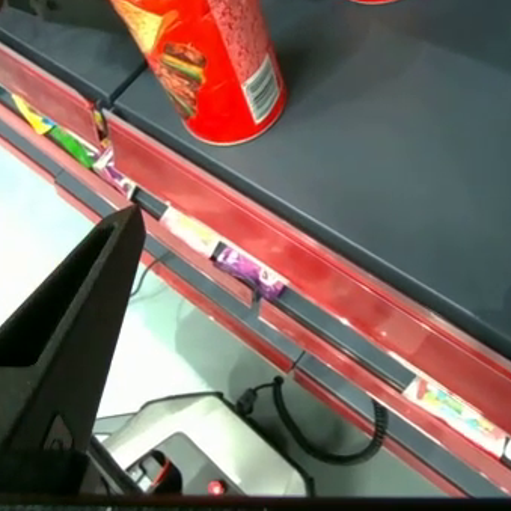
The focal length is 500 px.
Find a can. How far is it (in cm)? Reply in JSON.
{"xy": [190, 11], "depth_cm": 20.3}
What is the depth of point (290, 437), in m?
1.08
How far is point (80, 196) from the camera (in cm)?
134.5
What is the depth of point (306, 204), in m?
0.27
